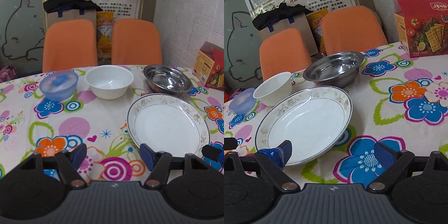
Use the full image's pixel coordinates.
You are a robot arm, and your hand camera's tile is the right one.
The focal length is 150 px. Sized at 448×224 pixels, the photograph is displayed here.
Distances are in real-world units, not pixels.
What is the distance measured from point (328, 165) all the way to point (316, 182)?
0.027 meters

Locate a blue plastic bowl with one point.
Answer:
[242,100]

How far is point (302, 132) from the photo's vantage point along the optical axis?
9.94 inches

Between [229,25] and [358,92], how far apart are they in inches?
64.59

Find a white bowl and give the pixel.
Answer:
(273, 88)

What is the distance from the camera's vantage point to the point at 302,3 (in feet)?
3.349

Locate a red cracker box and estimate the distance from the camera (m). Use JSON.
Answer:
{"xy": [434, 26], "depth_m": 0.260}

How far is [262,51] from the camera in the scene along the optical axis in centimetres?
84.9

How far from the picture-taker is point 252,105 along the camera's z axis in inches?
15.00

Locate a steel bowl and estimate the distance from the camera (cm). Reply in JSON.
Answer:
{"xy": [334, 69], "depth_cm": 35.8}

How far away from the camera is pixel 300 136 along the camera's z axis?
247 millimetres

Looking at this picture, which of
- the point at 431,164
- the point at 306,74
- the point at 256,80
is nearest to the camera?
the point at 431,164

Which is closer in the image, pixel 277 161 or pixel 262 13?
pixel 277 161

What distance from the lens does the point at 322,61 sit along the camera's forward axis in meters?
0.371

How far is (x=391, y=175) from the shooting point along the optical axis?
6.5 centimetres

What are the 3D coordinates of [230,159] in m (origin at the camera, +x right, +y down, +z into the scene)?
(-0.065, 0.030, 0.072)

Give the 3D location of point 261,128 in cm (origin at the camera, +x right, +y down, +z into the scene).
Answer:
(-13.8, 3.1, 25.2)

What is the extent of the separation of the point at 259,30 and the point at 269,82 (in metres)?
0.951

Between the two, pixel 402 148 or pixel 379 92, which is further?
pixel 379 92

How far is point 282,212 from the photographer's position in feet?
0.134

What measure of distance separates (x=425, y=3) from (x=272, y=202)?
439 mm
